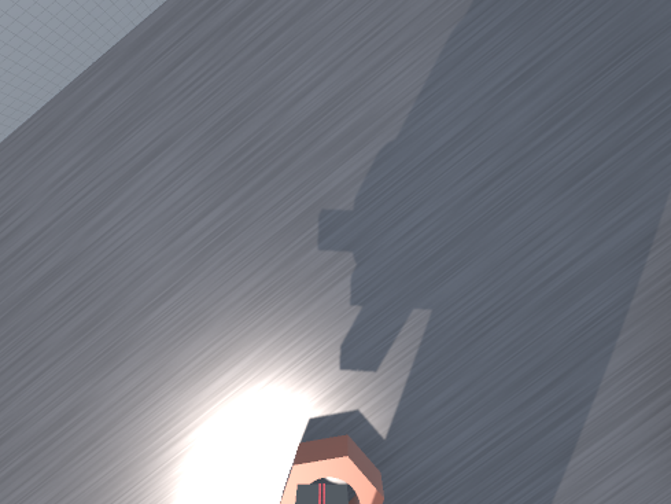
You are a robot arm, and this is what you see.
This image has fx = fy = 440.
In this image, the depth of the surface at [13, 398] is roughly 20.0 centimetres.
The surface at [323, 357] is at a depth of 19.5 centimetres.
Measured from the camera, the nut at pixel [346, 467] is 17.5 centimetres away.
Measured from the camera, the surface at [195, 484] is 19.8 centimetres away.
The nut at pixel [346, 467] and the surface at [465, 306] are 8.3 centimetres apart.
